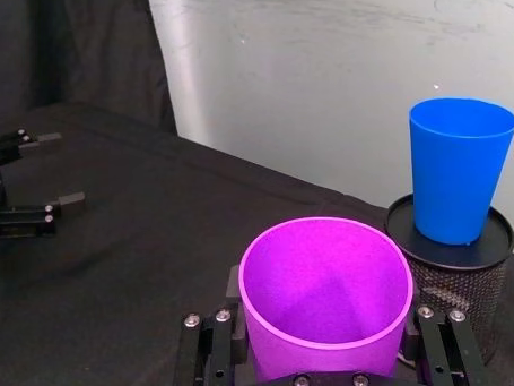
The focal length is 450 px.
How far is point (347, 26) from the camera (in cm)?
75.8
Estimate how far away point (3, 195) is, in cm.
33.6
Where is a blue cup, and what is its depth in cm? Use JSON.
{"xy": [443, 161], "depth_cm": 25.8}
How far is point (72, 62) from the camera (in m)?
0.860
